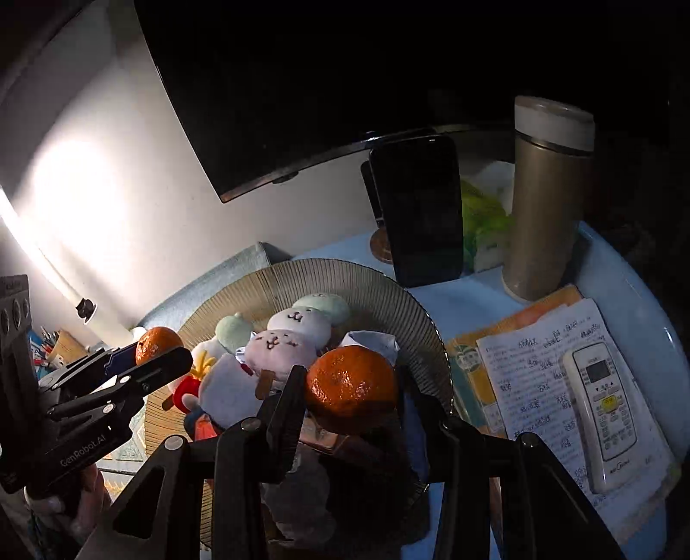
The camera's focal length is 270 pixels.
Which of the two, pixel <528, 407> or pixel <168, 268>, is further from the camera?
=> Pixel <168, 268>.
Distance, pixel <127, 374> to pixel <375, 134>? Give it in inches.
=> 9.7 inches.
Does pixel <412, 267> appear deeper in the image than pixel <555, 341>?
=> Yes.
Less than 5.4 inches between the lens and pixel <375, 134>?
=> No.
